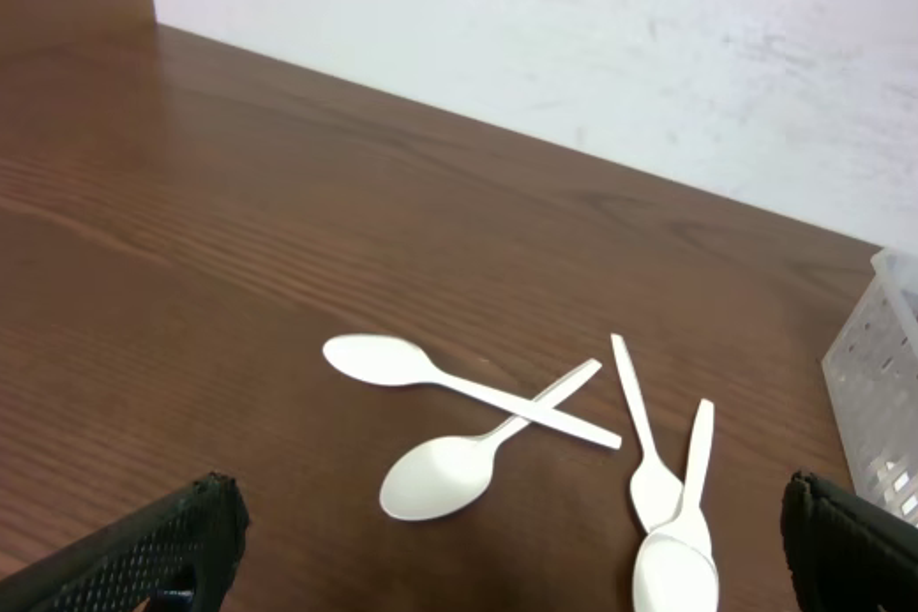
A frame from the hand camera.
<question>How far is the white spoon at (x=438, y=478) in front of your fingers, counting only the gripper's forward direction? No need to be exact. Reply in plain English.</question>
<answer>Looking down the gripper's axis, the fingertips are behind the white spoon at (x=438, y=478) by 126 mm.</answer>
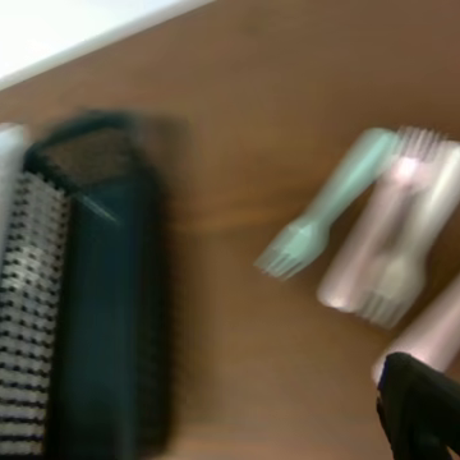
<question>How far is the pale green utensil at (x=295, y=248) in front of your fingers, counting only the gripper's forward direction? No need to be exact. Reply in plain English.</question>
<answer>Looking down the gripper's axis, the fingertips are behind the pale green utensil at (x=295, y=248) by 227 mm.</answer>
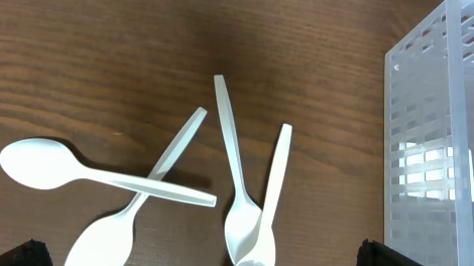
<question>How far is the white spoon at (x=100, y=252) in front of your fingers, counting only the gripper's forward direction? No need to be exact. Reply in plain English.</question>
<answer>Looking down the gripper's axis, the fingertips are behind the white spoon at (x=100, y=252) by 103 mm.</answer>
